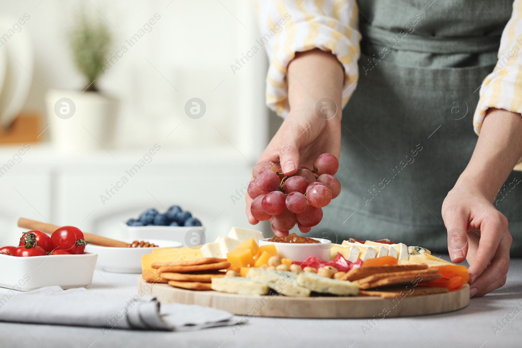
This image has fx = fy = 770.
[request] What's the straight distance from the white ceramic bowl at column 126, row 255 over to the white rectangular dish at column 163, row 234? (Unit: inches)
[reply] 5.9
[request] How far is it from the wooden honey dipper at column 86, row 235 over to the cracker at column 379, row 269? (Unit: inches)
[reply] 14.8
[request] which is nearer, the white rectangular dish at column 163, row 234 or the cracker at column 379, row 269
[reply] cracker
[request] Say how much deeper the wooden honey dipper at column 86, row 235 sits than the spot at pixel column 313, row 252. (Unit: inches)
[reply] 5.4
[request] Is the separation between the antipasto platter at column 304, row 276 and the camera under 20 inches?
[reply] nope
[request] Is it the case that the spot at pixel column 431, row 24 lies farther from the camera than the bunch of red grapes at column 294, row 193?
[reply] yep
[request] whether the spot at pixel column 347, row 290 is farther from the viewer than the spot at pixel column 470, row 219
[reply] nope
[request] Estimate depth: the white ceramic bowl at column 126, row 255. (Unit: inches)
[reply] 35.3
